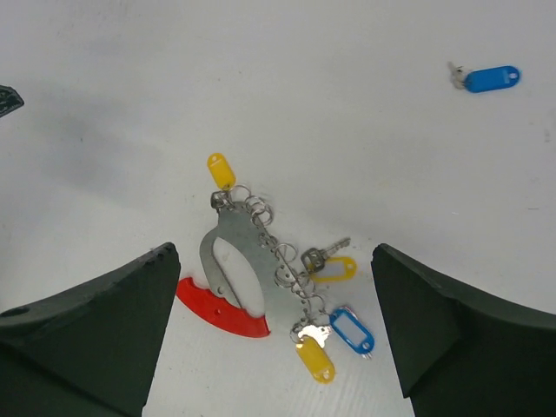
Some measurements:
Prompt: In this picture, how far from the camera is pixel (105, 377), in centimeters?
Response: About 8.7 cm from the camera.

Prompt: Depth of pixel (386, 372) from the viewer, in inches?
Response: Its depth is about 12.1 in.

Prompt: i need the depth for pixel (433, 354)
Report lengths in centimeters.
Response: 9.4 cm, roughly.

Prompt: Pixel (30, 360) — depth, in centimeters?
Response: It's about 6.1 cm away.

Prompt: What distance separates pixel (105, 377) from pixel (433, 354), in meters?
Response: It comes to 0.088 m.

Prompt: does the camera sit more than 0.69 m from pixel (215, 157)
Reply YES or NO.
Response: NO

